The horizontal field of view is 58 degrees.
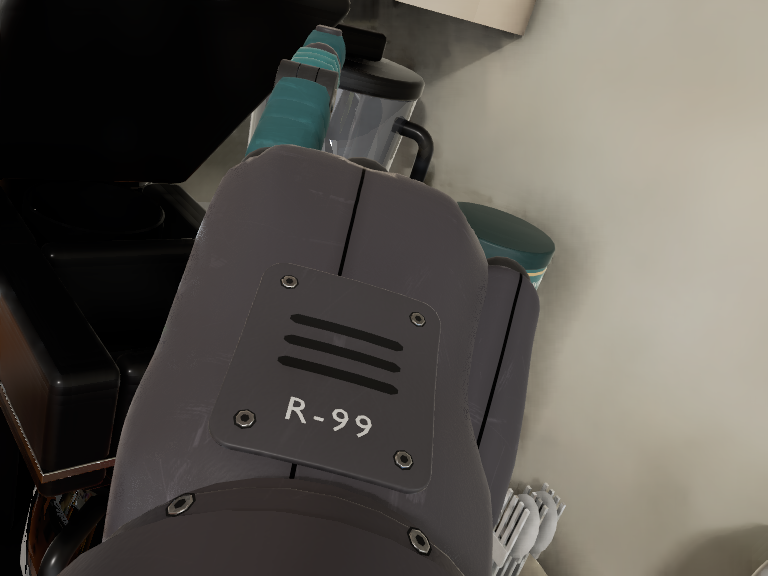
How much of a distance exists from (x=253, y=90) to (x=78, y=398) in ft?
0.739

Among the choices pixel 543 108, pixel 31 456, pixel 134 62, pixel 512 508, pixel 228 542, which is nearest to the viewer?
pixel 228 542

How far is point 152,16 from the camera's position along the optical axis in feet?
1.149

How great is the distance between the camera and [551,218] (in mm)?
579

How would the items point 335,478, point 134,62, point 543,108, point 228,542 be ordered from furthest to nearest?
point 543,108 → point 134,62 → point 335,478 → point 228,542

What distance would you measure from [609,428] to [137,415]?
50.4cm

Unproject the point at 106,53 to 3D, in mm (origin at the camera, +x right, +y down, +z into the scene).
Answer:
(-148, -125, 369)

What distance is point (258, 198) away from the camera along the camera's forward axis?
0.140m

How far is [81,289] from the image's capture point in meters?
0.433

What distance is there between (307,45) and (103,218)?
37.7cm

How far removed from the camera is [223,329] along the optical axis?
11.7 cm

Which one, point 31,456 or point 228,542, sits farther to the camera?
point 31,456

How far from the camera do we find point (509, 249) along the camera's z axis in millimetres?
486

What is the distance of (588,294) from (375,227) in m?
0.449

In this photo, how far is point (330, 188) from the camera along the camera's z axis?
0.481 ft

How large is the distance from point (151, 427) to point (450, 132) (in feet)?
1.913

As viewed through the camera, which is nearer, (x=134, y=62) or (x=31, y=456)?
(x=31, y=456)

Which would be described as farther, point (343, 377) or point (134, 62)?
point (134, 62)

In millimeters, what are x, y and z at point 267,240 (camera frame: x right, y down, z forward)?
(-22, -9, 132)

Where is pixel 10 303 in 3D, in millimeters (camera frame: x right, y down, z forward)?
(-193, 8, 358)

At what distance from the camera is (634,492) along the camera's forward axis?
21.31 inches

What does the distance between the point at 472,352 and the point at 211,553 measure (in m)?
0.076

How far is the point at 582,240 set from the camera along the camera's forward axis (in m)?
0.559
